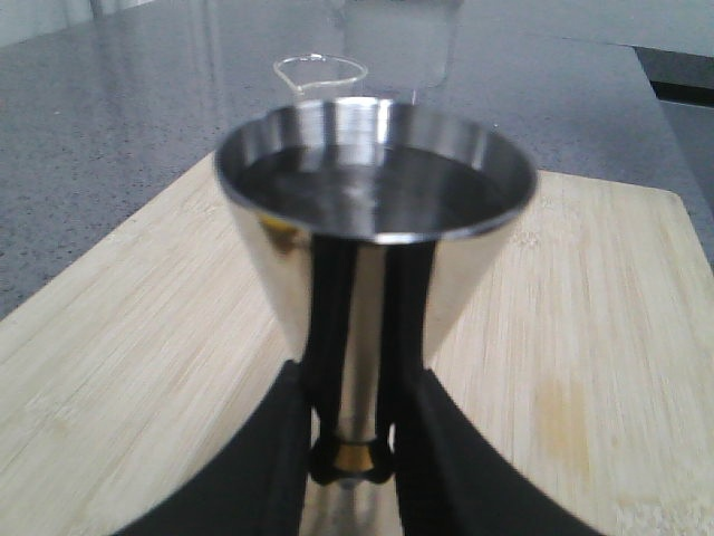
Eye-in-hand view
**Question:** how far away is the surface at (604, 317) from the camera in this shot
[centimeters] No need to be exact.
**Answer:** 23cm.

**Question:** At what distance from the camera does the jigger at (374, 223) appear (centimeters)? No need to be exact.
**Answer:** 10cm.

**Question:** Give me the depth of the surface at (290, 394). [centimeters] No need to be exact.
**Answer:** 10cm.

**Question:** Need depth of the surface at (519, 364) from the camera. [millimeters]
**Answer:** 208mm.

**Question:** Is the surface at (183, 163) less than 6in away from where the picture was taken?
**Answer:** No.

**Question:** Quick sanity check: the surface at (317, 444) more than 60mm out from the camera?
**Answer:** Yes.

